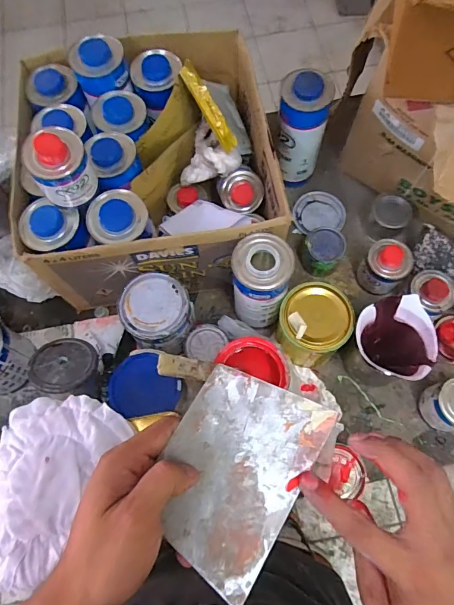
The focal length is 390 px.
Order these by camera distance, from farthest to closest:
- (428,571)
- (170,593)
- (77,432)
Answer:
1. (77,432)
2. (170,593)
3. (428,571)

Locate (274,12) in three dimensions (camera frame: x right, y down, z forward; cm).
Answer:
(25.4, -154.1, 209.6)

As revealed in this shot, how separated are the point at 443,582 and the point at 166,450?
0.19 m

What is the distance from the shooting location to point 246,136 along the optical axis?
71.1 cm

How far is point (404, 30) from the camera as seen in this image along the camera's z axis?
0.45 m

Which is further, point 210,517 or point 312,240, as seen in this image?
point 312,240

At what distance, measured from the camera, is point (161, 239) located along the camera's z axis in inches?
21.08

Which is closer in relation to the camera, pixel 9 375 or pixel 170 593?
pixel 170 593

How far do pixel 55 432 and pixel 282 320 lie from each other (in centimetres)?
32.6

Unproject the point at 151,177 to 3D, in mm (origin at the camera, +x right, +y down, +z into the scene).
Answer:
(-119, -195, 617)

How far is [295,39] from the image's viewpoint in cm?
209.8

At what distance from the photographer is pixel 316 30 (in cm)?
208.5

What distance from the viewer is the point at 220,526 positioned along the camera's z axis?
0.27m

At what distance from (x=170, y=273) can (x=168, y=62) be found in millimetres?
345

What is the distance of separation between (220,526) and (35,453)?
0.688 feet

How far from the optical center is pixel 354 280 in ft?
2.42

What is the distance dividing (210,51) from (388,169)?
0.38 meters

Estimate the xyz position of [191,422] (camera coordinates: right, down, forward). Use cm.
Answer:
(-2.6, 8.7, 28.6)

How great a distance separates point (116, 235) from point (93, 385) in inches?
8.43

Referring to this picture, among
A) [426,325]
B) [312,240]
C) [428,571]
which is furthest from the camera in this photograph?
[312,240]

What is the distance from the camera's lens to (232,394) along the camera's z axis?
294 millimetres

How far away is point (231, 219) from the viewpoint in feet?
2.16

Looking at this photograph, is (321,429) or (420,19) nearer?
(321,429)
